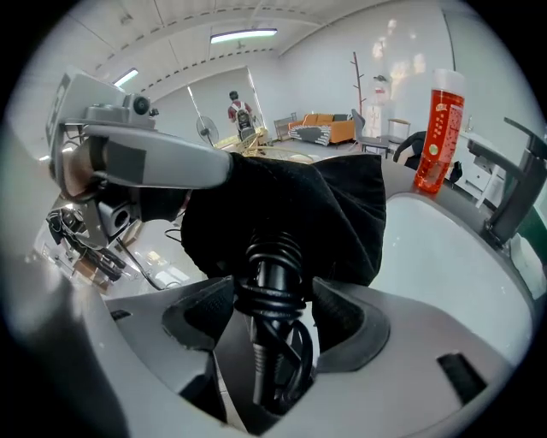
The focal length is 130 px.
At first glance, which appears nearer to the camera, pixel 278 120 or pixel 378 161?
pixel 378 161

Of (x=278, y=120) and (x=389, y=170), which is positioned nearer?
(x=389, y=170)

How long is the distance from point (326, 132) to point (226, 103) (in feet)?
9.60

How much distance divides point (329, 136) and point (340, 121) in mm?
671

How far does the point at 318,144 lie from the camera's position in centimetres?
272.2

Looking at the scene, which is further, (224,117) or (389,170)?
(224,117)

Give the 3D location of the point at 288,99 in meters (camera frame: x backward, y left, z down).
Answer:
(-3.243, -0.482, -3.669)

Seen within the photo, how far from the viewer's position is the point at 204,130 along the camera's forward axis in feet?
8.77

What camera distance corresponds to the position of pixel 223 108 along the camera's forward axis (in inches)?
115.28

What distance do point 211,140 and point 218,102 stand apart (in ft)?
4.16

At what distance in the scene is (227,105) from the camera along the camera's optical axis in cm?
293.2

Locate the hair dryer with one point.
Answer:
(272, 256)

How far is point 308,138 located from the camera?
2792 mm

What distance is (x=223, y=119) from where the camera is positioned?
3117 millimetres

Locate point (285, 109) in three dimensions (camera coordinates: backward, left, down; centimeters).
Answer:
(-342.2, -40.6, -341.5)

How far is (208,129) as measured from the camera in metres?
2.70

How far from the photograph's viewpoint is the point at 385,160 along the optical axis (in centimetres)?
25.9

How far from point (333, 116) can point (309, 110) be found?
932 millimetres
